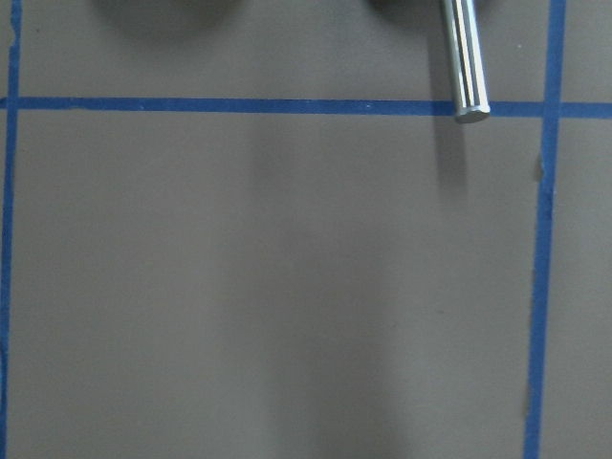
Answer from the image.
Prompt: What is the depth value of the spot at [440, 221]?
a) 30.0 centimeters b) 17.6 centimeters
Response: a) 30.0 centimeters

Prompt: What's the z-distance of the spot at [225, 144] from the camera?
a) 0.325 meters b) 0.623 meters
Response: a) 0.325 meters

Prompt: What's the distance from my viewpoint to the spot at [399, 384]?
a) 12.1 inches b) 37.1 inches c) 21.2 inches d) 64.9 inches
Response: a) 12.1 inches

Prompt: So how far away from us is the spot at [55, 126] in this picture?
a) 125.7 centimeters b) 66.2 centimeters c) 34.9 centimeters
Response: c) 34.9 centimeters

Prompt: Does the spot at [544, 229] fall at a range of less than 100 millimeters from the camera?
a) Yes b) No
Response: b) No

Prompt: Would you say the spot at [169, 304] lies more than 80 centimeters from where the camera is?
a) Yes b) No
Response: b) No

